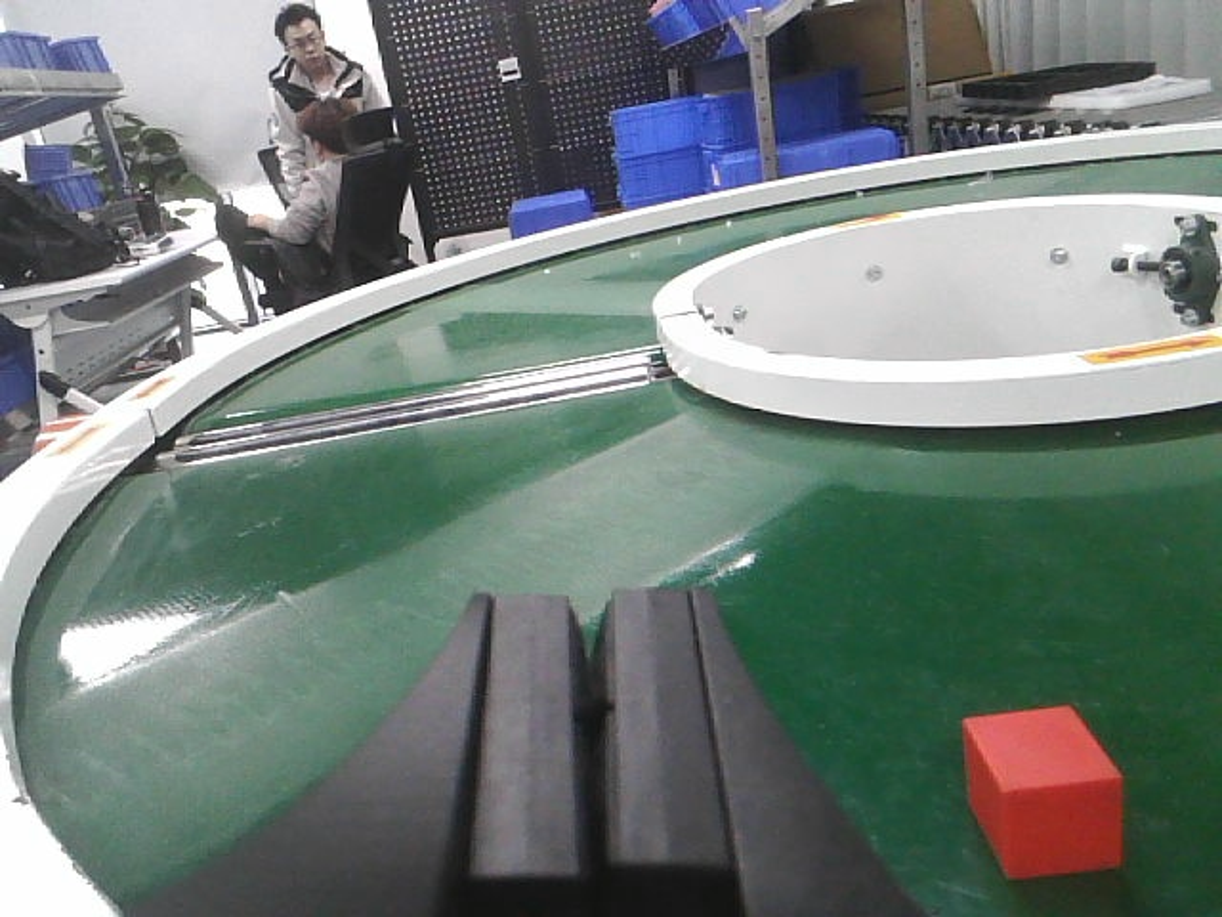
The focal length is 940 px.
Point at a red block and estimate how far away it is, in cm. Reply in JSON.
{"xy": [1041, 791], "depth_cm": 28.3}
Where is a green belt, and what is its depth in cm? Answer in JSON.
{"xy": [384, 572], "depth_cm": 57.1}
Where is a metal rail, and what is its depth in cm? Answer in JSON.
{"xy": [419, 404], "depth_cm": 89.4}
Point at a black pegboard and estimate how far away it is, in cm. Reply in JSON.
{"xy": [495, 98], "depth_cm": 445.6}
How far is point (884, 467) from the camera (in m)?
0.584
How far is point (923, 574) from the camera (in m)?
0.464
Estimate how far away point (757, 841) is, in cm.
7.7
